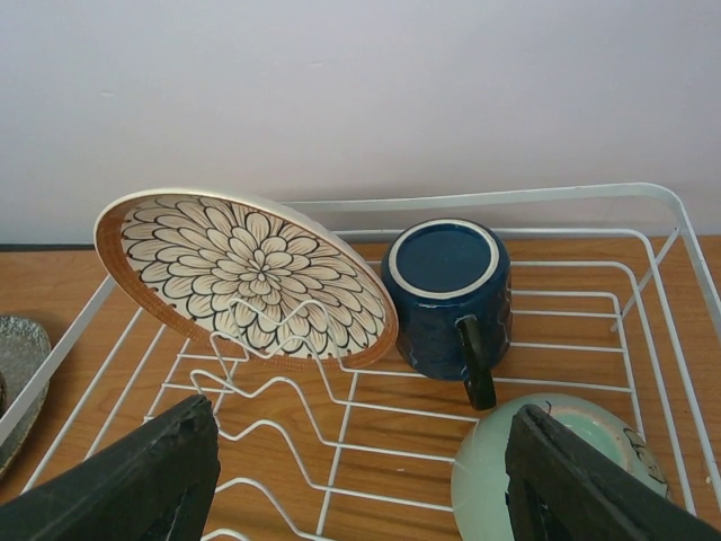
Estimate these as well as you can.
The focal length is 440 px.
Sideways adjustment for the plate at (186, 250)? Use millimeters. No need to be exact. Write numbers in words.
left one hundred twenty-eight millimetres
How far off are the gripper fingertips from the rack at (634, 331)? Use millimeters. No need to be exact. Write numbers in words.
three hundred twenty millimetres
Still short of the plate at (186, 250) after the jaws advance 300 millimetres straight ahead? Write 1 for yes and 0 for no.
0
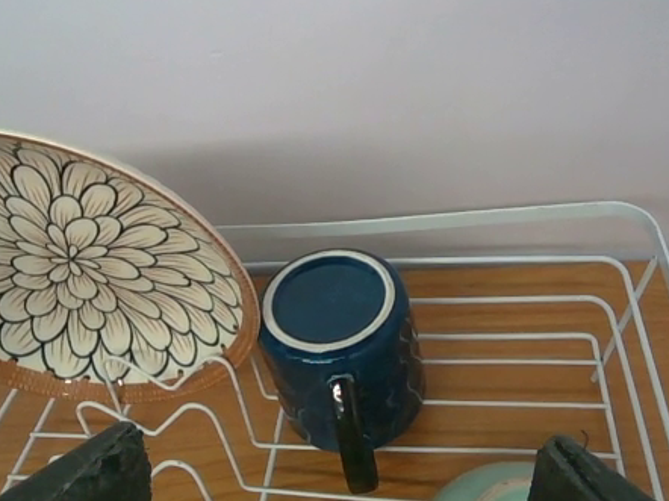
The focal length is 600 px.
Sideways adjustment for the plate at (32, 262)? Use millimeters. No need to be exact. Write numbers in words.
left one hundred sixty-one millimetres
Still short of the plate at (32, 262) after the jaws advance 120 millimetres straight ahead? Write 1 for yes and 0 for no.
1
